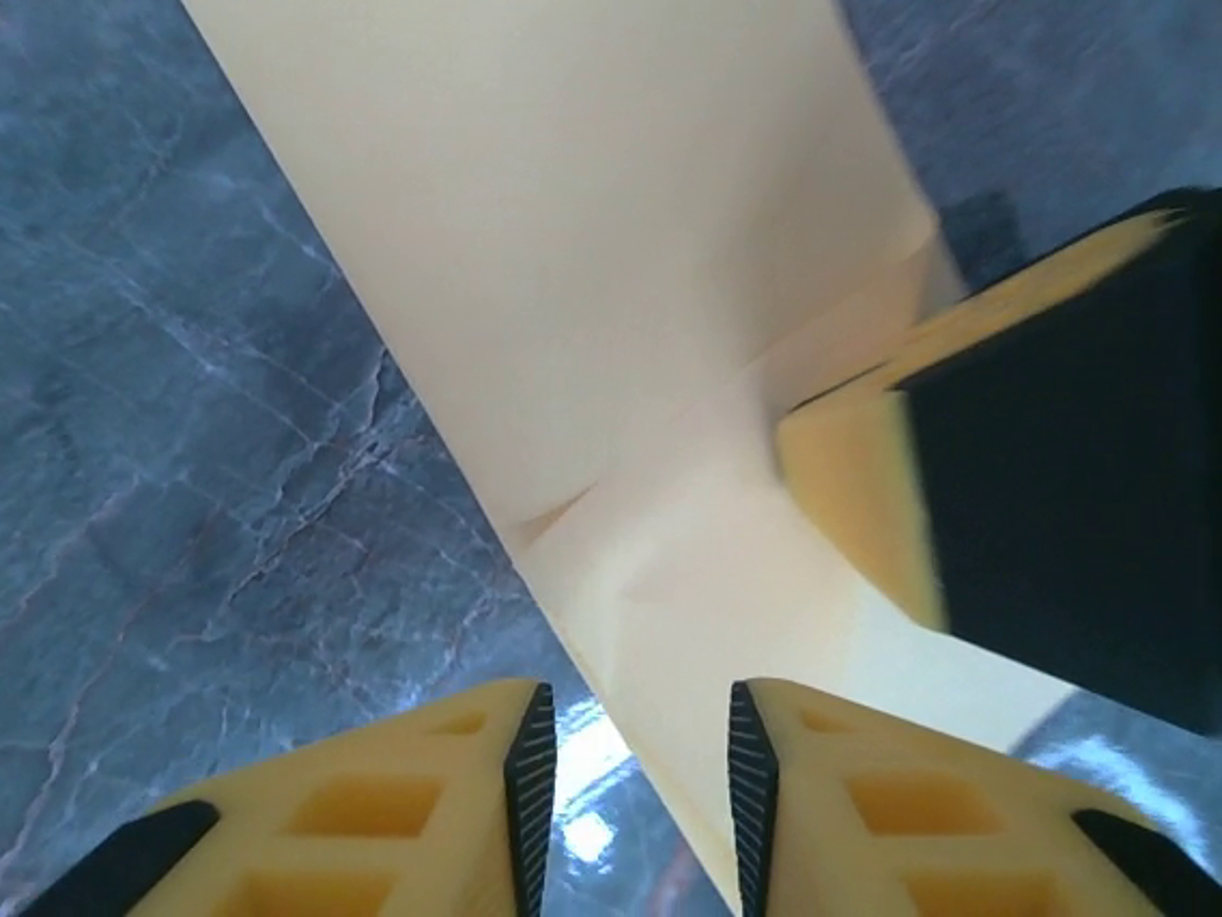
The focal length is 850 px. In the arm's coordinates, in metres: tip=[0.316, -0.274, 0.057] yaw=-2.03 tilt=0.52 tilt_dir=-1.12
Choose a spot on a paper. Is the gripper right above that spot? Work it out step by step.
Paper: at (579, 207)
Going straight down, the gripper lands at: (551, 606)
Offset right in the picture ≈ 0.006 m
Offset up in the picture ≈ 0.063 m
Picture right, in the arm's axes = (cos(yaw), sin(yaw)) = (cos(-2.03), sin(-2.03)) = (-0.443, -0.896)
Picture up, in the arm's axes = (-sin(yaw), cos(yaw)) = (0.896, -0.443)
Move = offset right × picture right + offset up × picture up = 0.006 × (-0.443, -0.896) + 0.063 × (0.896, -0.443) = (0.054, -0.033) m
New position = tip + move = (0.316, -0.274) + (0.054, -0.033) = (0.370, -0.307) m
Distance to move = √(0.054² + (-0.033)²) = 0.063 m
Lined up (within 0.02 m)? 0.063 ≥ 0.02, so no
